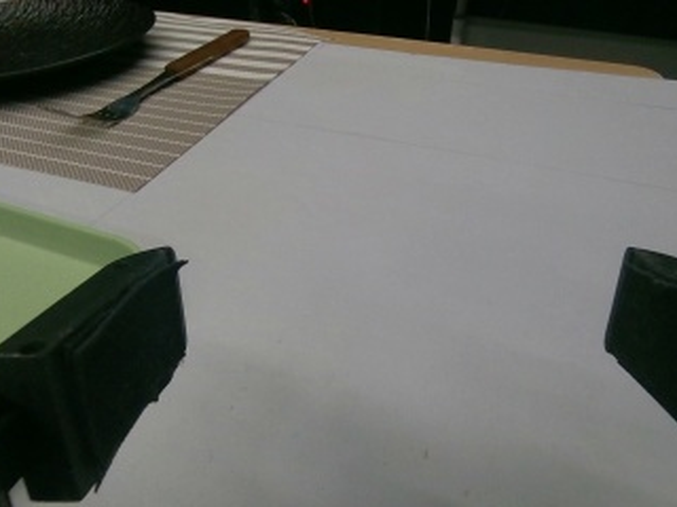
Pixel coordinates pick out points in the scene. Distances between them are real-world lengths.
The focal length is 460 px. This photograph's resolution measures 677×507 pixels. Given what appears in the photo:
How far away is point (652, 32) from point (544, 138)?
1455 mm

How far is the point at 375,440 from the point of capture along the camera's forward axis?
0.137m

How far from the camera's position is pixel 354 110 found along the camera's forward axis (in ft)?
0.986

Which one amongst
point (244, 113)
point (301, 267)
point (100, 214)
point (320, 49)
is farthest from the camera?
point (320, 49)

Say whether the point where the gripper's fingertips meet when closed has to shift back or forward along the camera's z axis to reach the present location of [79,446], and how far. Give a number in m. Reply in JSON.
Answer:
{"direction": "back", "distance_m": 0.051}

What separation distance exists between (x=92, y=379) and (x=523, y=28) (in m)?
1.699

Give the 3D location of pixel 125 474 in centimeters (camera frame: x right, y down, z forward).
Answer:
(-6.0, 6.3, 13.2)

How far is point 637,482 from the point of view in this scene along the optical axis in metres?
0.124

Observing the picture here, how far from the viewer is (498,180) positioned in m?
0.238

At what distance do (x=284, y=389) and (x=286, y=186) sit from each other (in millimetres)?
117

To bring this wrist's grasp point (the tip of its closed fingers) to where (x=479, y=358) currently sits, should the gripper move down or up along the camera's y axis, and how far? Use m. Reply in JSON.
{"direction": "down", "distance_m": 0.030}

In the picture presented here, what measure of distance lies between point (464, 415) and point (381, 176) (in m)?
0.137

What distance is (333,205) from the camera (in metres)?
0.224

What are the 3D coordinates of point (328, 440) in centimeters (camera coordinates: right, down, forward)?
(-0.3, 5.6, 13.7)

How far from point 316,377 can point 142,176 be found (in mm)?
158

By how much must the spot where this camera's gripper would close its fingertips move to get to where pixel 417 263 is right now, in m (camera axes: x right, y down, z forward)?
(0.020, -0.002, 0.081)

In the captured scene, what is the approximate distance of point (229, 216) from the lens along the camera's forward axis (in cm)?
21.9

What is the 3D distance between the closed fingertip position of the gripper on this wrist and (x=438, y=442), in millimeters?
57

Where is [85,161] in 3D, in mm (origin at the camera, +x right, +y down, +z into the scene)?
(-140, -51, 260)

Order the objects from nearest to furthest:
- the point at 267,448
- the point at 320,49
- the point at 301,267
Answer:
the point at 267,448
the point at 301,267
the point at 320,49

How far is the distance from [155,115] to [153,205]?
10.3 centimetres

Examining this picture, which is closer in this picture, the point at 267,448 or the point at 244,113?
the point at 267,448

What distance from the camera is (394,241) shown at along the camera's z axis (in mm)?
204

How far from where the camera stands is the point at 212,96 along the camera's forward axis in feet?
1.058

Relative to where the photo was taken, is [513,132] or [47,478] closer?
[47,478]

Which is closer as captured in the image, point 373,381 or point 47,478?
point 47,478

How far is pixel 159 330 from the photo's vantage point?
78 mm
